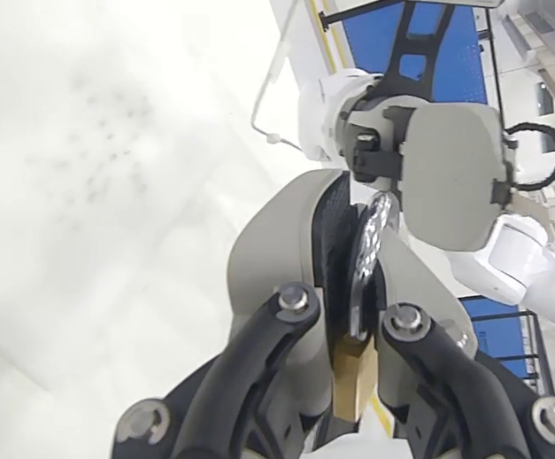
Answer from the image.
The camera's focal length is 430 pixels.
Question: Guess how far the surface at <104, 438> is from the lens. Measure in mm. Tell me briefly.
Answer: About 312 mm.

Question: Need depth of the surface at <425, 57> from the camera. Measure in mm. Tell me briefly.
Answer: Maybe 268 mm.

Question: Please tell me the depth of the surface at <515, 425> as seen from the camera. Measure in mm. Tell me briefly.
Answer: Its depth is about 66 mm.

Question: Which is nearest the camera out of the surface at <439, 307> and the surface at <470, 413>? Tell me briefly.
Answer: The surface at <470, 413>.

